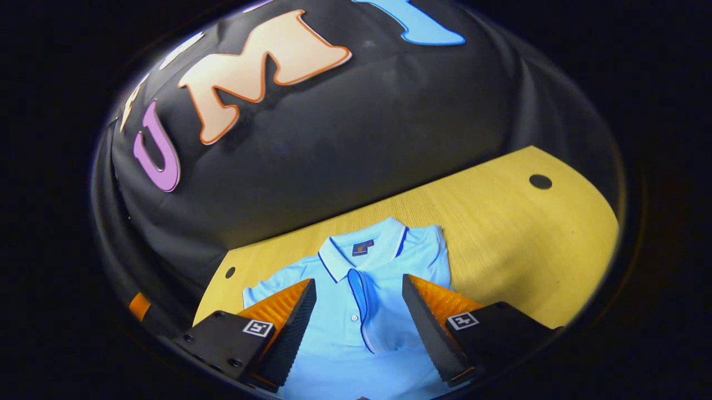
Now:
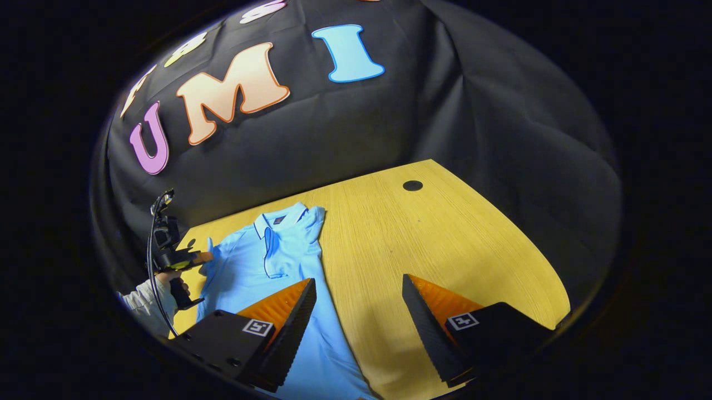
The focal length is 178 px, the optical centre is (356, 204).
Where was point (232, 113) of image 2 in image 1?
[262, 89]
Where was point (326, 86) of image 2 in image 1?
[402, 47]
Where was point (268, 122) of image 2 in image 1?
[325, 94]
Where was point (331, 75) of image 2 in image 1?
[405, 36]
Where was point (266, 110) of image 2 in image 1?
[317, 78]
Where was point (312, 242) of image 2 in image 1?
hidden
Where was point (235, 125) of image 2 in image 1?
[268, 107]
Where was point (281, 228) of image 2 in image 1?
[372, 265]
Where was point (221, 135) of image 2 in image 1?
[249, 123]
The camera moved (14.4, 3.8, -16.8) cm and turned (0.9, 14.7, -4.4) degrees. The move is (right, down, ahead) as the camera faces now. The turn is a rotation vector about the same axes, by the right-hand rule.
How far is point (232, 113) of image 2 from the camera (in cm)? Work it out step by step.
Same point in image 1: (262, 89)
Lens distortion: too large to triangulate
Depth by eye ≈ 34.7 cm
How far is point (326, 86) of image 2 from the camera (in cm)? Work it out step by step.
Same point in image 1: (402, 47)
Lens distortion: too large to triangulate
Depth by eye ≈ 38.7 cm
